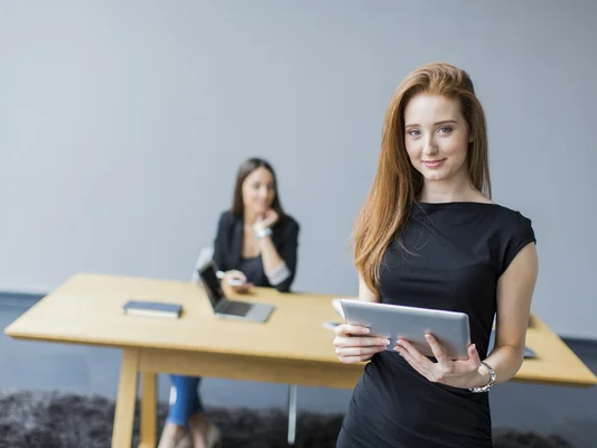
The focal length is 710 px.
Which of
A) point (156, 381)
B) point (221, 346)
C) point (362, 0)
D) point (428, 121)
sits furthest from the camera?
point (362, 0)

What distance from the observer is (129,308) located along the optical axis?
8.77 feet

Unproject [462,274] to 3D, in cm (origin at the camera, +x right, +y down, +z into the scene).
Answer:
(33, 10, 144)

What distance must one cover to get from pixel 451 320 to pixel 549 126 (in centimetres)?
348

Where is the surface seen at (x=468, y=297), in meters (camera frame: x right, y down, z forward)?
(0.35, 0.15, 1.44)

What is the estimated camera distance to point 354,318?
4.88 ft

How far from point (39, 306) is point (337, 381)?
3.80 ft

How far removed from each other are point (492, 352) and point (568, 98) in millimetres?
3412

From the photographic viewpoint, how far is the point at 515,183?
14.8 ft

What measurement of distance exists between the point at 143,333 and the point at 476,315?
1389 millimetres

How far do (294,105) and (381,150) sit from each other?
9.61ft

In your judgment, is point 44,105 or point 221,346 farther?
point 44,105

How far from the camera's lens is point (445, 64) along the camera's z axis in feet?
4.88

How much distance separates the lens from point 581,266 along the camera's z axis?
4602 millimetres

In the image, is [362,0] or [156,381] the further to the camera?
[362,0]

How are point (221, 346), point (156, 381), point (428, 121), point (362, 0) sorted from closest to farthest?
point (428, 121) → point (221, 346) → point (156, 381) → point (362, 0)

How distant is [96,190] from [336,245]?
5.22 ft

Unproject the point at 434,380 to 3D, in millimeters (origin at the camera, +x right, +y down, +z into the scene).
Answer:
(269, 311, 1406)

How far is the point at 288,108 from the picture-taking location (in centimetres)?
443

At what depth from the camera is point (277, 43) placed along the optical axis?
4386mm

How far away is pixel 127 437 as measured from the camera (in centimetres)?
263

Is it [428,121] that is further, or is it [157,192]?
[157,192]

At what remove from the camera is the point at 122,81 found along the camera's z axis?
4.44 meters
